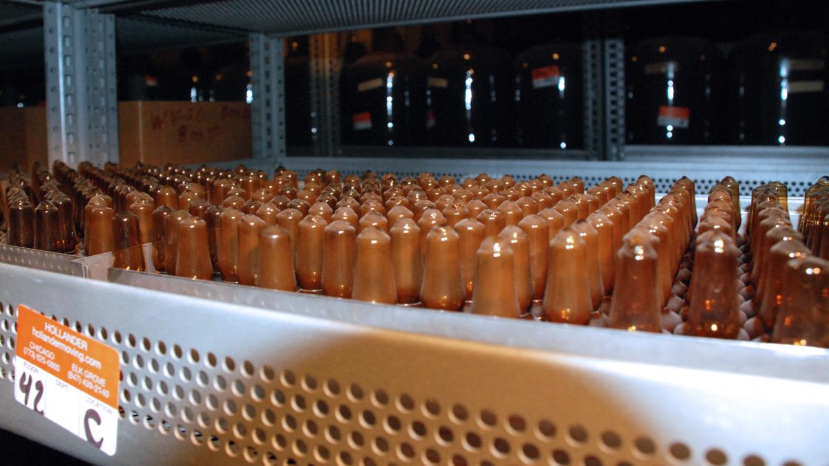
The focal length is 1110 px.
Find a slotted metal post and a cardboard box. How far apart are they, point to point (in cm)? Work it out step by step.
Slotted metal post: pixel (614, 88), depth ≈ 292.2 cm
Cardboard box: pixel (184, 133), depth ≈ 285.0 cm
Offset in the image plane ≈ 112.5 cm
Depth offset = 292.2 - 285.0 = 7.2 cm
Total distance = √(offset in the image plane² + depth offset²) = √(112.5² + 7.2²) = 112.7 cm
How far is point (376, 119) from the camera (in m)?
3.313
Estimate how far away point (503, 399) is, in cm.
145.4
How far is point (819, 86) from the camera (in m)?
2.817
